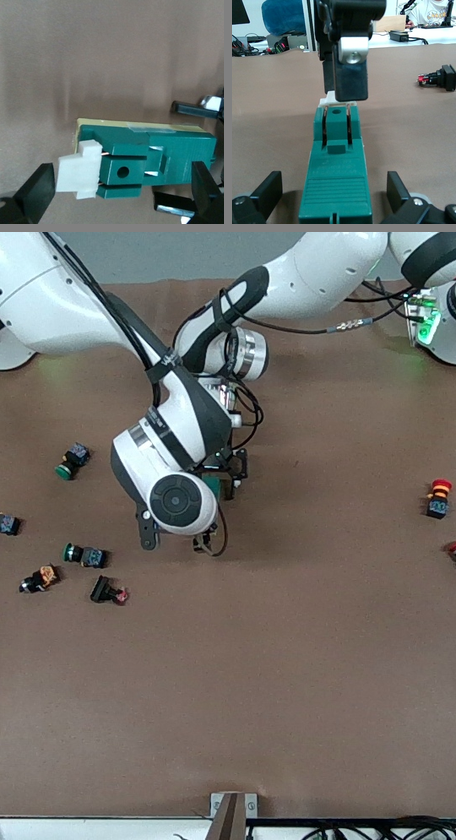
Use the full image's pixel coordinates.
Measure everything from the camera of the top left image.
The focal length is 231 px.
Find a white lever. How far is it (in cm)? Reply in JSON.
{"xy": [81, 176], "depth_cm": 14.9}
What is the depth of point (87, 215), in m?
0.207
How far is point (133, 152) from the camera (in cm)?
16.0
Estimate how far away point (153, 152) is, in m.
0.178
